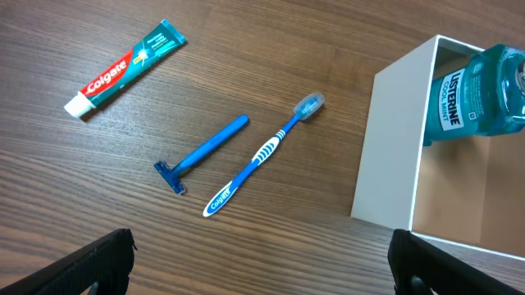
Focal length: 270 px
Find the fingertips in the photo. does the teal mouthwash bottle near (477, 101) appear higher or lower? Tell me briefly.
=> In the photo, the teal mouthwash bottle near (477, 101) appears higher than the fingertips.
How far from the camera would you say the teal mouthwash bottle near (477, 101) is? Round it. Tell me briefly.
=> 21cm.
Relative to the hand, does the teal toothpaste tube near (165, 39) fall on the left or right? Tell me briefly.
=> Left, as far as I can tell.
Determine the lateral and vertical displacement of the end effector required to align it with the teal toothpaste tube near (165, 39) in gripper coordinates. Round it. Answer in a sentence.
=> You'd move 11cm to the left and 5cm up.
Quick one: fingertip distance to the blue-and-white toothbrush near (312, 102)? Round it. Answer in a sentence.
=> I'd put it at 23cm.
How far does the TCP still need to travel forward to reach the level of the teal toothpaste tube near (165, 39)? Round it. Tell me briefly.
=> Approx. 25cm.
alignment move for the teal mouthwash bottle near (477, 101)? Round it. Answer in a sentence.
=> Adjust 17cm to the right and 1cm up.
